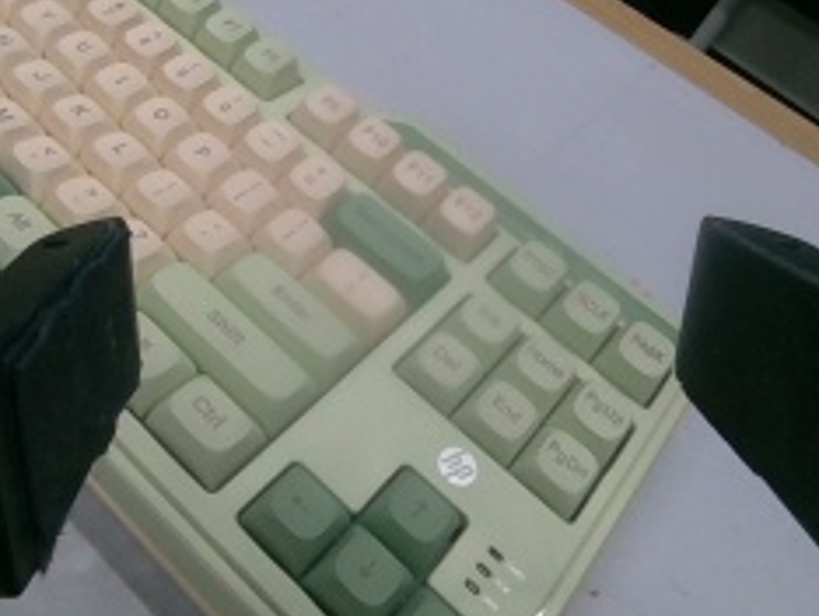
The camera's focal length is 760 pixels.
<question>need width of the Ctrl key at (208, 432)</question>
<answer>22 mm</answer>
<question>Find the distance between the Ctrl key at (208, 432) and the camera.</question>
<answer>169 mm</answer>
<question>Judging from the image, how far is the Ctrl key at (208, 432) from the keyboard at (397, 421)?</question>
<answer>48 mm</answer>
